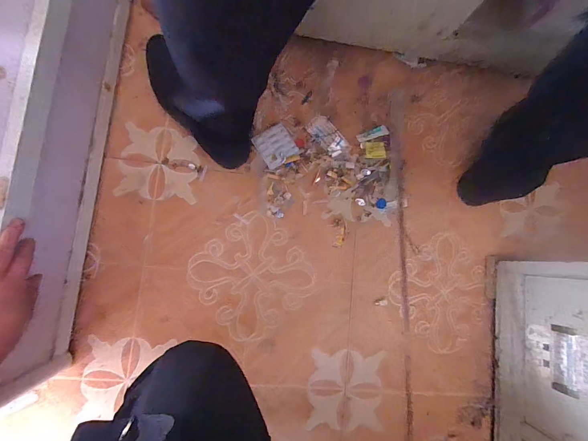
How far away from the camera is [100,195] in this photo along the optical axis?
1.865ft

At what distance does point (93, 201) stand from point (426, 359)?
714 mm

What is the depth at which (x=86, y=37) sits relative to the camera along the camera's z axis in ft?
1.60

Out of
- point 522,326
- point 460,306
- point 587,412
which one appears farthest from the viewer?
point 460,306

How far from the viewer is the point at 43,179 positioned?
420 millimetres

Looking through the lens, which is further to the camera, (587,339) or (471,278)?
(471,278)

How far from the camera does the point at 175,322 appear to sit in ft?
1.83

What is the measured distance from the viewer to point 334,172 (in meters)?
0.63

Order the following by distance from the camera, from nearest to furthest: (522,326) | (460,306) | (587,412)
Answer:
(587,412) < (522,326) < (460,306)

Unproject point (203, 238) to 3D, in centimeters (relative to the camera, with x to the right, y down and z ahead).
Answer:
(-17.5, 3.5, 59.0)

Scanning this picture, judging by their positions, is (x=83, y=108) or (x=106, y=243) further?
(x=106, y=243)

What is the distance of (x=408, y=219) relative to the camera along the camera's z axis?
64.8cm

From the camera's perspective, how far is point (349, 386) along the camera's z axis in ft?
1.95

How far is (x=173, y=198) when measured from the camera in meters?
0.59

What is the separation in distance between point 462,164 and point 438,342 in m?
0.39

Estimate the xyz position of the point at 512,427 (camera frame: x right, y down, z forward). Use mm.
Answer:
(407, 384, 567)

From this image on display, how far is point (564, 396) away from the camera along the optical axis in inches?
19.26

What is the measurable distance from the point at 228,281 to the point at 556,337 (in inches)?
22.78

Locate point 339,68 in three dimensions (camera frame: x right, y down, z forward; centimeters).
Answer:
(9.9, -32.8, 65.9)

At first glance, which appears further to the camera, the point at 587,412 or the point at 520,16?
the point at 520,16

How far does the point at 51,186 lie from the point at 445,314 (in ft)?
2.42

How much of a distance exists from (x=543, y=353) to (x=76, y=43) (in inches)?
36.10

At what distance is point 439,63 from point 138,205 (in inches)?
28.48
